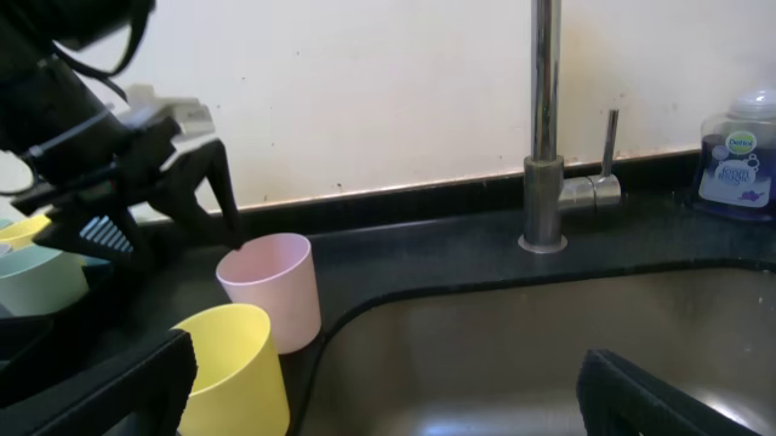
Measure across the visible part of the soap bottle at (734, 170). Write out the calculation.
Actual size: about 11.4 cm
Endpoints: (734, 102), (734, 217)
Apparent size = 217 - 102 = 115 px
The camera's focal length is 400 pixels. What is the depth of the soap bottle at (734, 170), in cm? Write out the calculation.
Distance from the camera = focal length * actual size / apparent size = 400 * 11.4 / 115 = 39.7 cm
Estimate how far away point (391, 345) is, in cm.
39.0
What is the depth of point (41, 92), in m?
0.218
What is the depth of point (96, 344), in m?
0.383
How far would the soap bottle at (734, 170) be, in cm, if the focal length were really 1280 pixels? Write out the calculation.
Distance from the camera = focal length * actual size / apparent size = 1280 * 11.4 / 115 = 126.9 cm
